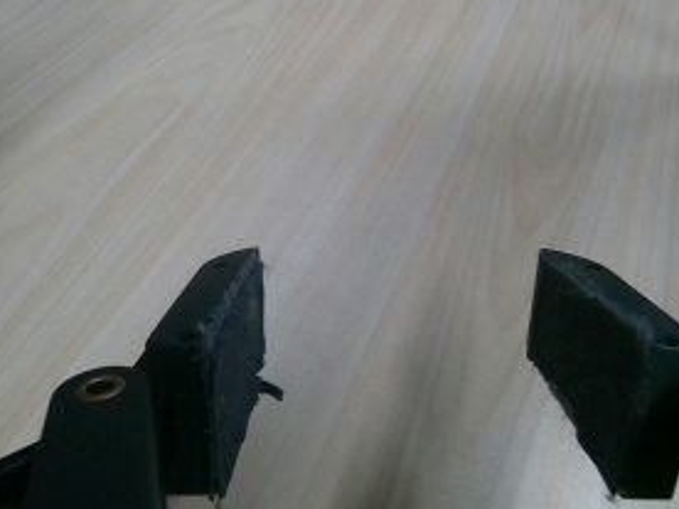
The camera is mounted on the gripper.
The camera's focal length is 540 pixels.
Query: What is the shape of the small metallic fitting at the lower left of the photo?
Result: The small metallic fitting is ring-shaped.
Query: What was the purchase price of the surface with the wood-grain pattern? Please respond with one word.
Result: Unknown
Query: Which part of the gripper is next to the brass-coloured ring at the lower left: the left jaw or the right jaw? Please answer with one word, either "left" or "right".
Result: Left
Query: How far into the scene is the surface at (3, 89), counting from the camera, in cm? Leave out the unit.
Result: 25.2
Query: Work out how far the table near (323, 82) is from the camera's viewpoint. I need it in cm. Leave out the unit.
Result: 25.4
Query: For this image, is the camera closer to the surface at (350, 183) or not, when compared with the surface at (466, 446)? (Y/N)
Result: N
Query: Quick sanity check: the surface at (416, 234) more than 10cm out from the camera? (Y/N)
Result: Y
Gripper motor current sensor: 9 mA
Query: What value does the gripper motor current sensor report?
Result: The gripper motor current sensor reports 9 mA.
